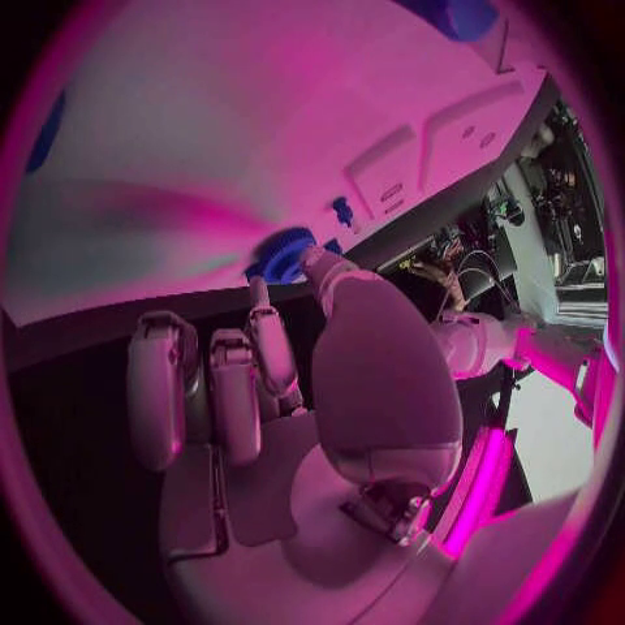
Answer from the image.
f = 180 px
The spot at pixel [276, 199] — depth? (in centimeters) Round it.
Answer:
11cm, roughly.
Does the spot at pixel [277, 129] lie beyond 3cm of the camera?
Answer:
yes
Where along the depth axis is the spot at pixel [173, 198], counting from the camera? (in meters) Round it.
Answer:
Close to 0.06m.
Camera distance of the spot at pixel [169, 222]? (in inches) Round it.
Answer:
3in.
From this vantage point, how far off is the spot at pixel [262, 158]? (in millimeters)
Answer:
The depth is 72mm.
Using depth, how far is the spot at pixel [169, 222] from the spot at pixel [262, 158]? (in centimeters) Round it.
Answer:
Approximately 6cm.
